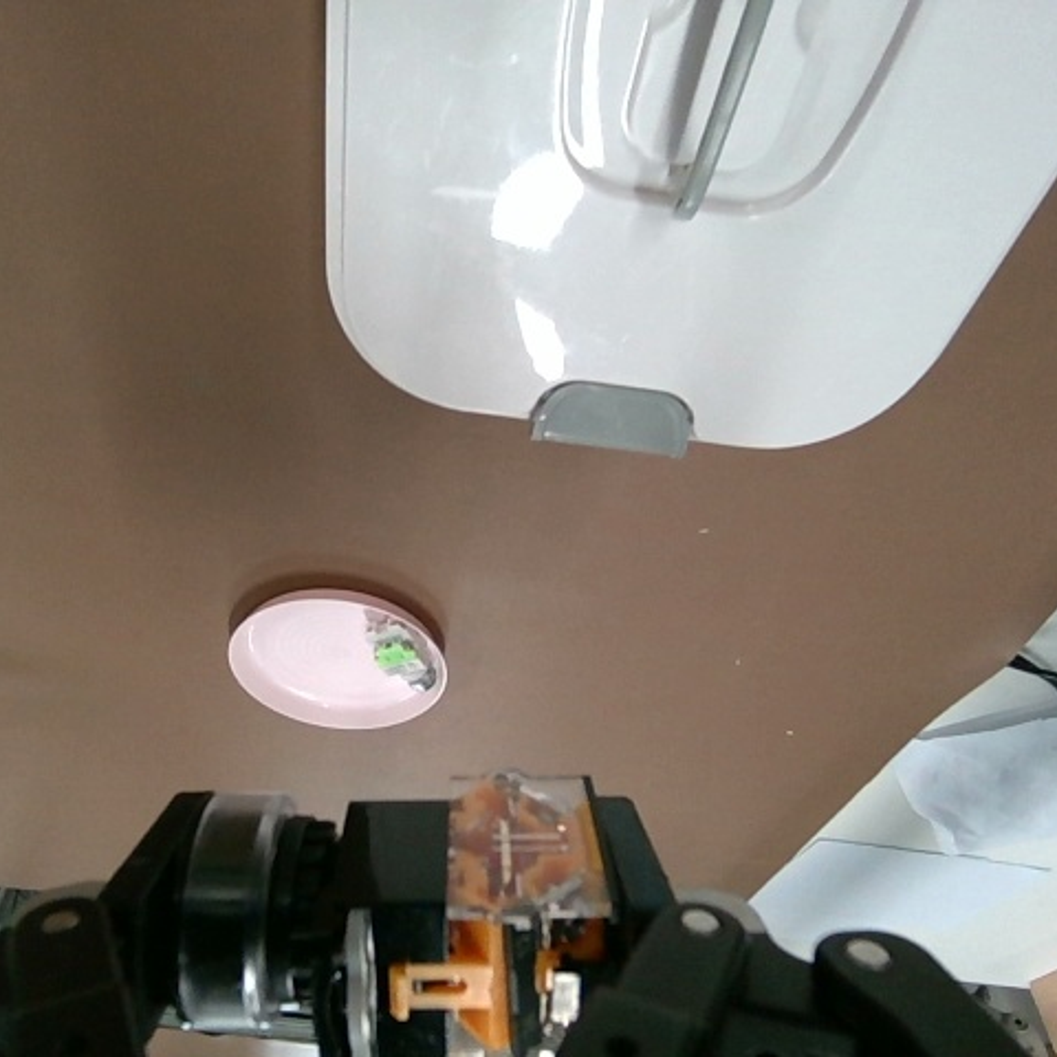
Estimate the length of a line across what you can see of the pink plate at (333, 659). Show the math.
Real span ≈ 18.0 cm
Opposite edges: (230, 659), (443, 659)
Apparent span = 443 − 230 = 213 px
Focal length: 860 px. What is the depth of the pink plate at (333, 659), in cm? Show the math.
Distance from the camera = focal length × real span / apparent span = 860 × 18.0 / 213 = 72.7 cm
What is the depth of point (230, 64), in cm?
39.6
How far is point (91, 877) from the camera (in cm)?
111.4
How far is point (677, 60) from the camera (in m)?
0.254
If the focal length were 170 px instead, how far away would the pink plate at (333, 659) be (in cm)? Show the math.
Distance from the camera = focal length × real span / apparent span = 170 × 18.0 / 213 = 14.4 cm
